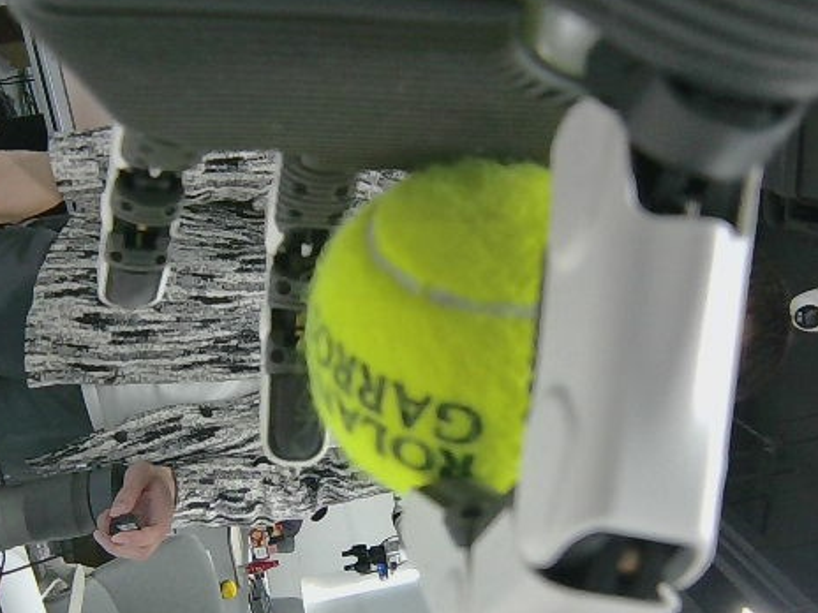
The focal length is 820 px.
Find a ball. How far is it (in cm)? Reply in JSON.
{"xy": [425, 286], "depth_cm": 9.8}
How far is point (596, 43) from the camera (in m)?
0.07
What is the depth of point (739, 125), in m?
0.06
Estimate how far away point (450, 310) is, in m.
0.10
